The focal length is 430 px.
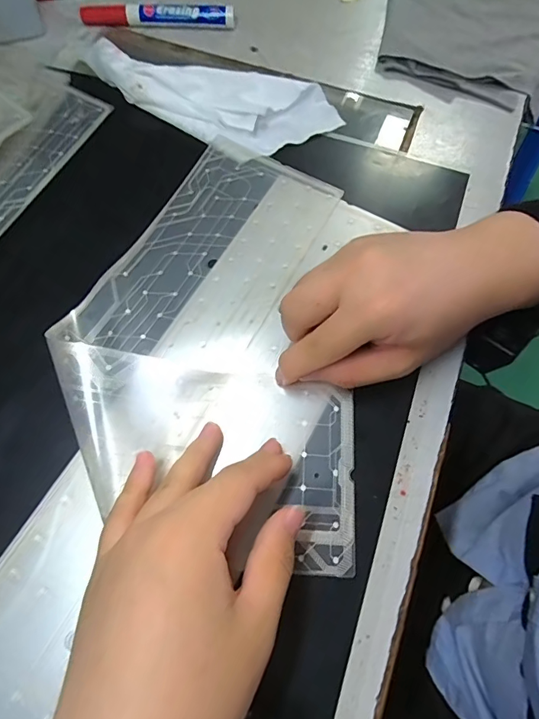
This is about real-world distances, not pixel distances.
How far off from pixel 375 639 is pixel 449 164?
338 millimetres

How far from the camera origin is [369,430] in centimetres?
25.9

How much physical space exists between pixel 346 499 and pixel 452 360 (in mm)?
112

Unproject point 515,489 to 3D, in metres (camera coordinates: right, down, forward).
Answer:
(0.239, 0.126, 0.420)

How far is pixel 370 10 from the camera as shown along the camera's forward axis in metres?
0.423

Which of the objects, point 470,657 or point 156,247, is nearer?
point 156,247

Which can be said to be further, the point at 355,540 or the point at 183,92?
the point at 183,92

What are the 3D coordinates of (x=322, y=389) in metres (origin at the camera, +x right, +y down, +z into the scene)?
(0.033, 0.019, 0.268)

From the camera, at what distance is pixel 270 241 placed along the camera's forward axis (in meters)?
0.311

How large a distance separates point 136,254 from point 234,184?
0.092 meters

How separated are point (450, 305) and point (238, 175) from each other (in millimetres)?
197

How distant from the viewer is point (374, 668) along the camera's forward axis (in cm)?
21.8

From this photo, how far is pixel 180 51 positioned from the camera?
0.398 meters

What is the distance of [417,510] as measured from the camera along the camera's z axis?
245 millimetres

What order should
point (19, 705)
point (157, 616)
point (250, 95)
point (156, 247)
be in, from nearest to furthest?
point (157, 616)
point (19, 705)
point (156, 247)
point (250, 95)

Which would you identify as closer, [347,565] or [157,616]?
[157,616]

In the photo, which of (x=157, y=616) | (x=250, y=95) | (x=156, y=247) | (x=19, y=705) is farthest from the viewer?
(x=250, y=95)

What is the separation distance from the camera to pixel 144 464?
23.5 cm

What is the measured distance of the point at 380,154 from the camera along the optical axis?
13.77 inches

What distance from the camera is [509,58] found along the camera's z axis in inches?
15.30

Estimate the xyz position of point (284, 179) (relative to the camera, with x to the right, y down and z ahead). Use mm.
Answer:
(11, -138, 334)

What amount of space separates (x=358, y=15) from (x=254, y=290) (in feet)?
1.066

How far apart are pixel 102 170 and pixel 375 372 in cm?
26.0
